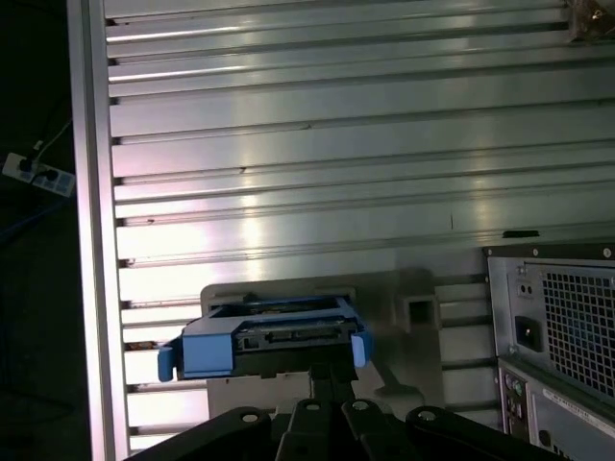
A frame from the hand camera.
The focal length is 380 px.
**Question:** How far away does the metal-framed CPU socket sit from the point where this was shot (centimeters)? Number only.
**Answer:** Metal-framed CPU socket not found

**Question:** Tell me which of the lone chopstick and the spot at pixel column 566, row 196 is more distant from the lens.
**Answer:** Can't see any lone chopstick

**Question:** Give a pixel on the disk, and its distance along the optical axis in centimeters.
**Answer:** column 279, row 336, 20.7 cm

